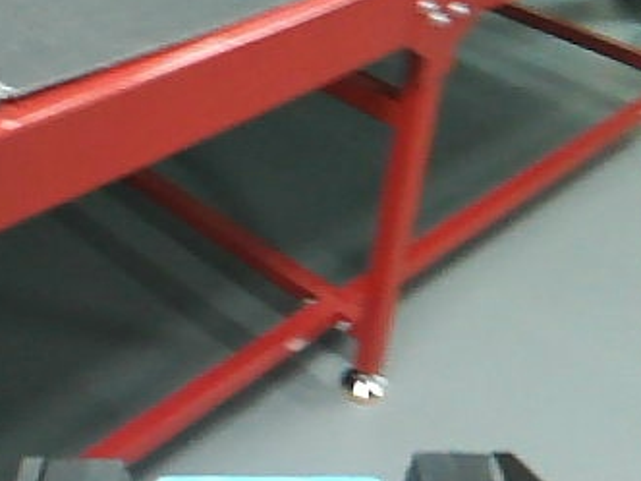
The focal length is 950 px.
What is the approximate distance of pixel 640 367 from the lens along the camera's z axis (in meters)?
1.725

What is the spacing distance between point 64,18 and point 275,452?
31.47 inches

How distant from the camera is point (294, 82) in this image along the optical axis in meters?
1.019

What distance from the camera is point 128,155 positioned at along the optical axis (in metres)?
0.882

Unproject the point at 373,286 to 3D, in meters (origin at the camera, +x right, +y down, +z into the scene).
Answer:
(0.082, 0.072, 1.483)

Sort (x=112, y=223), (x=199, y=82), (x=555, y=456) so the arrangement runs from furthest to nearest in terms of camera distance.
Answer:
(x=112, y=223), (x=555, y=456), (x=199, y=82)

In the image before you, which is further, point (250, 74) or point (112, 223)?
point (112, 223)

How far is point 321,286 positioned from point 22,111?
0.860 metres

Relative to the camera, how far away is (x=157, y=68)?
0.886m

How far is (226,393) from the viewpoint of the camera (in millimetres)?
1423

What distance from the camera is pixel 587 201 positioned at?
2155mm

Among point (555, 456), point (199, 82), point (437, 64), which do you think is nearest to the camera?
point (199, 82)

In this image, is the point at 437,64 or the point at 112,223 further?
the point at 112,223

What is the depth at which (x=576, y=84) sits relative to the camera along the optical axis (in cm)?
259.4

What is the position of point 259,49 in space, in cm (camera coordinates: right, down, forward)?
(-6.1, -19.3, 97.2)

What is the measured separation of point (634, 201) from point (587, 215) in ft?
0.429

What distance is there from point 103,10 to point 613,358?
1.153 m

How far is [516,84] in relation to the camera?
2.576m

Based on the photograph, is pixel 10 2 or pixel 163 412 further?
pixel 163 412

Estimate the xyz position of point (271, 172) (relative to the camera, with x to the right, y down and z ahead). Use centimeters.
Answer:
(-11.0, -15.2, 215.5)

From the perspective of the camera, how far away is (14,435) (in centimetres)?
145.2

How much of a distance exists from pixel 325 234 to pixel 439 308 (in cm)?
30.0

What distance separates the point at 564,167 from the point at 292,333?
2.691ft
